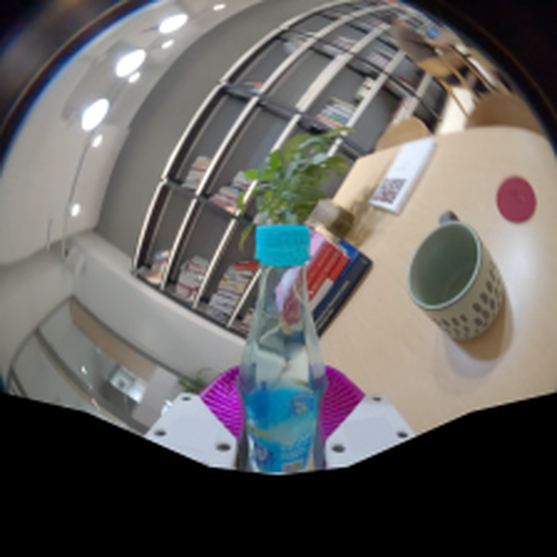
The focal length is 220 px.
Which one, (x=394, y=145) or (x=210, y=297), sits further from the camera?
(x=210, y=297)

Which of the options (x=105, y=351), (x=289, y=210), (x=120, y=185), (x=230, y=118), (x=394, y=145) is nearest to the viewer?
(x=289, y=210)

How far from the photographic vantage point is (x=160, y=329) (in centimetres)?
215.5

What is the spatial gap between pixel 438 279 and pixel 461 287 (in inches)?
1.36

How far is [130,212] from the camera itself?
2.03 meters

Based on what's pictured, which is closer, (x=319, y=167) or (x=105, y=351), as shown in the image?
(x=319, y=167)

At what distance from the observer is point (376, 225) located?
0.50 m

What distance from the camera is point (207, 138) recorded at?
5.729 ft

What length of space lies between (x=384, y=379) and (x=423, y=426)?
0.11 m

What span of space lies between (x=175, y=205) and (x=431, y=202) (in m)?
2.26

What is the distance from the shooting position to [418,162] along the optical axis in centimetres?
36.7

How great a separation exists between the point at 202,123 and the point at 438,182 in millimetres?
2121

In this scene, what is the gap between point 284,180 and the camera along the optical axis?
547mm

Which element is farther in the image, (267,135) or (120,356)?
(120,356)

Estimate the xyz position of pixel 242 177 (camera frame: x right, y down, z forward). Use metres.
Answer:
(-0.334, -0.901, 1.798)

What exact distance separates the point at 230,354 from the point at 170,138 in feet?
8.10

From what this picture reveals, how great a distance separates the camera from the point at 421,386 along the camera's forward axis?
0.19 metres

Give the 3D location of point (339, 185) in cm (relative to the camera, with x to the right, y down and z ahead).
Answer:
(56.9, -87.8, 188.1)

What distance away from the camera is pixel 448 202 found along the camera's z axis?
26.6cm

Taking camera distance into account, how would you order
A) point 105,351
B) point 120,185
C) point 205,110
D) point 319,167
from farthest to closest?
point 105,351 → point 120,185 → point 205,110 → point 319,167

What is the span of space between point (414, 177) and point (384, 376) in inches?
16.07

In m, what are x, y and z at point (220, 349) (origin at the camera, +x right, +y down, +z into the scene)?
(-0.647, 0.779, 2.220)

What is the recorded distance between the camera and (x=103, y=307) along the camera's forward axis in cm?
207.6
